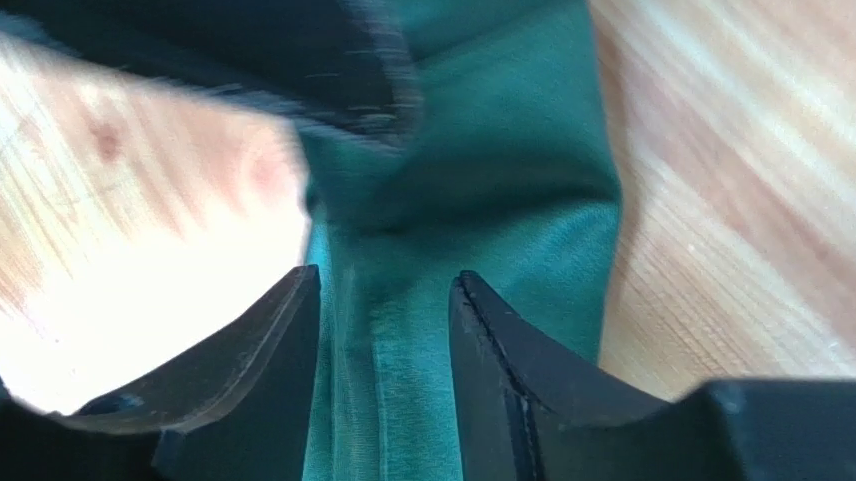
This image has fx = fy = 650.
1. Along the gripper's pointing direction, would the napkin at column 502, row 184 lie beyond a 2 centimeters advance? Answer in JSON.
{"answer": true}
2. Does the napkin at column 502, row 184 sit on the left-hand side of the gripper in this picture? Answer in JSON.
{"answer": false}
